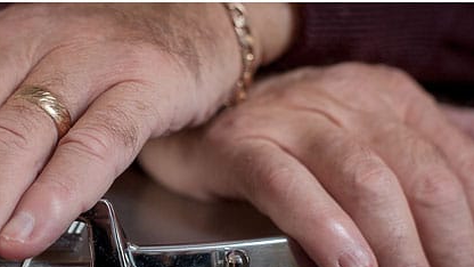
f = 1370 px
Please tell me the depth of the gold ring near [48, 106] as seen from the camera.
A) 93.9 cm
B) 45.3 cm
B) 45.3 cm
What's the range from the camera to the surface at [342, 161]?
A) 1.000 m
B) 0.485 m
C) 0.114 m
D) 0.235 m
B) 0.485 m
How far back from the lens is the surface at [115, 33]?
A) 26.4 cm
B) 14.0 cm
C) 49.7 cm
C) 49.7 cm
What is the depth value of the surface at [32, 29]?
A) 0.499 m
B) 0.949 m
A) 0.499 m
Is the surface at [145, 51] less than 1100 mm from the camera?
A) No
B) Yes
B) Yes
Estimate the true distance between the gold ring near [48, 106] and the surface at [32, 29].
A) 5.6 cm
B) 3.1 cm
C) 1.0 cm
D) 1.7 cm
A) 5.6 cm
